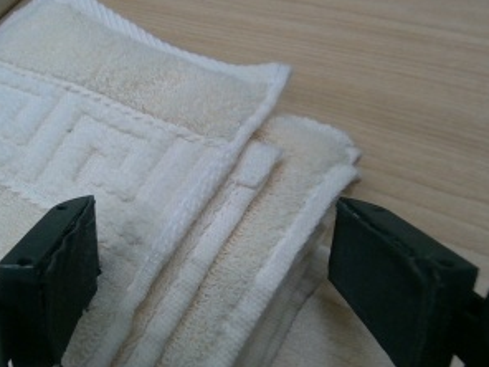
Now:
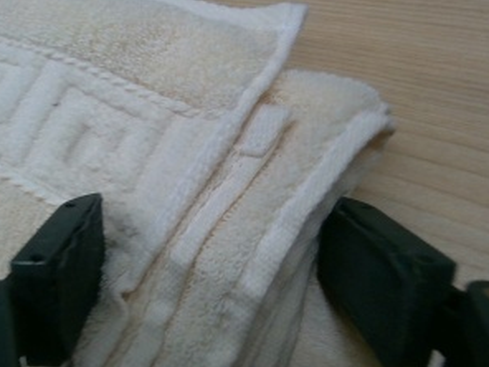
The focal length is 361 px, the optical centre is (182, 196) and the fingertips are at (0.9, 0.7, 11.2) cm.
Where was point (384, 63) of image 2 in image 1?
[357, 106]
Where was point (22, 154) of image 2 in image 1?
[36, 172]
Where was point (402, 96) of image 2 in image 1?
[371, 137]
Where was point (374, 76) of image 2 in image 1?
[348, 118]
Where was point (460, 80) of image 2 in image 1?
[420, 125]
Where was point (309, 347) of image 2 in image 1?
[291, 364]
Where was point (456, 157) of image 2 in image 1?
[415, 194]
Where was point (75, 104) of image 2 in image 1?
[86, 130]
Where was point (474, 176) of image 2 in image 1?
[429, 210]
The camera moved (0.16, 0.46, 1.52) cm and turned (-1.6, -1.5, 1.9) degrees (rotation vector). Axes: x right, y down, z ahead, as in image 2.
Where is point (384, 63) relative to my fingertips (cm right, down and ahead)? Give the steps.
In image 1: (357, 106)
Lens distortion: small
Without the rotation = (357, 106) rotated by (1.6, 1.5, -1.9) degrees = (367, 88)
Shift in y = 88 - 63 = 25 px
Pixels from centre = 88 - 196 = -108 px
Depth = (focal length × move down - pixels from centre × move ahead) / shift = (361 × 0.46 - (-108) × 1.52) / 25 = (166.06 - (-164.16)) / 25 = 330.22 / 25 = 13.2 cm
Right of the camera = (x - centre x) × depth / focal length = (384 - 182) × 13.2 / 361 = 7.4 cm
Down from the camera = (y - centre y) × depth / focal length = (63 - 196) × 13.2 / 361 = -4.9 cm
From the fingertips = (right, down, depth) - fingertips = (7.4, -4.9, 13.2) - (0.9, 0.7, 11.2) = (6.5, -5.6, 2.0) cm
If I closed now, would that point be between the fingertips? no
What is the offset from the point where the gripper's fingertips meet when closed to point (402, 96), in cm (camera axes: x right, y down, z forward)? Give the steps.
In image 1: (371, 137)
Lens distortion: small
Without the rotation = (371, 137) rotated by (1.6, 1.5, -1.9) degrees = (382, 119)
Shift in y = 119 - 96 = 23 px
Pixels from centre = 119 - 196 = -77 px
Depth = (focal length × move down - pixels from centre × move ahead) / shift = (361 × 0.46 - (-77) × 1.52) / 23 = (166.06 - (-117.04)) / 23 = 283.1 / 23 = 12.3 cm
Right of the camera = (x - centre x) × depth / focal length = (402 - 182) × 12.3 / 361 = 7.5 cm
Down from the camera = (y - centre y) × depth / focal length = (96 - 196) × 12.3 / 361 = -3.4 cm
From the fingertips = (right, down, depth) - fingertips = (7.5, -3.4, 12.3) - (0.9, 0.7, 11.2) = (6.6, -4.1, 1.1) cm
If I closed now, would that point be between the fingertips? no
